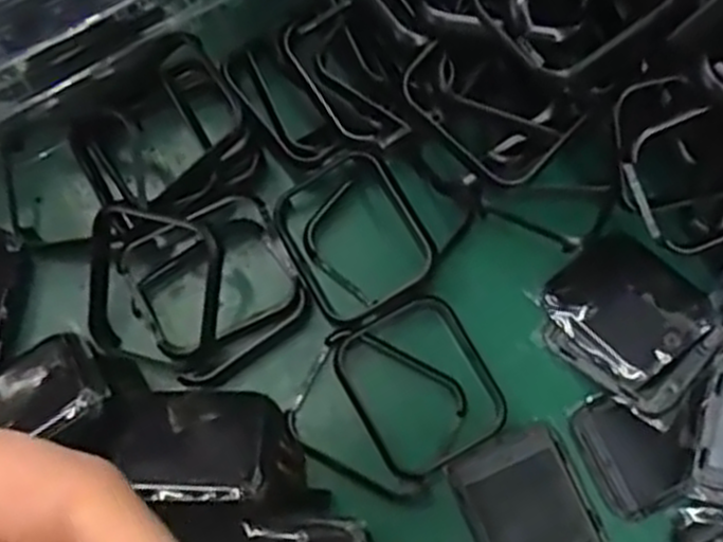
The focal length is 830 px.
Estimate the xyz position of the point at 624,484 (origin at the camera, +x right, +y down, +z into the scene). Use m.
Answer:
(0.072, 0.058, 0.227)

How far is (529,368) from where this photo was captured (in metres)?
0.235

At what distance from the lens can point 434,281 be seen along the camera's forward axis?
0.774ft

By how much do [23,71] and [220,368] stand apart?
100 mm

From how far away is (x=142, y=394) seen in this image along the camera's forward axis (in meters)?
0.226

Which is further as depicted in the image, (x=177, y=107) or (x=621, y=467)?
(x=177, y=107)

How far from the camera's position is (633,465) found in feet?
0.749

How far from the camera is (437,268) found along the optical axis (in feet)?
0.776

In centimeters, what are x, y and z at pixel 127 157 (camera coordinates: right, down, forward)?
(-7.3, -3.5, 26.1)

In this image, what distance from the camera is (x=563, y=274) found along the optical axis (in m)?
0.241

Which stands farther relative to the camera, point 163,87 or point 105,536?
point 163,87

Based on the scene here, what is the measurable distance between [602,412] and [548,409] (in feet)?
0.049

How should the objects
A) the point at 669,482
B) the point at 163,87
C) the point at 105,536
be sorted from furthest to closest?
1. the point at 163,87
2. the point at 669,482
3. the point at 105,536

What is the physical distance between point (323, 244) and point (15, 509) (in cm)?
12.2

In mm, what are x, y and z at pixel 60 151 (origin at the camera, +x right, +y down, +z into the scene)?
(-90, -36, 251)

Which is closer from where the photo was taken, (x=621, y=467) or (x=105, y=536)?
(x=105, y=536)

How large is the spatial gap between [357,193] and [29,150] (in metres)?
0.097

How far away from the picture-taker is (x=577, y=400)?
233 millimetres

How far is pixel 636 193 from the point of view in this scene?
21.5cm

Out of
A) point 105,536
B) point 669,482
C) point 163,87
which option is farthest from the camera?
point 163,87

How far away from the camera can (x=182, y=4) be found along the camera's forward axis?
0.800 feet

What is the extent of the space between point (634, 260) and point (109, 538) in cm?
16.3

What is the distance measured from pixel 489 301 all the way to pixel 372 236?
0.041 meters
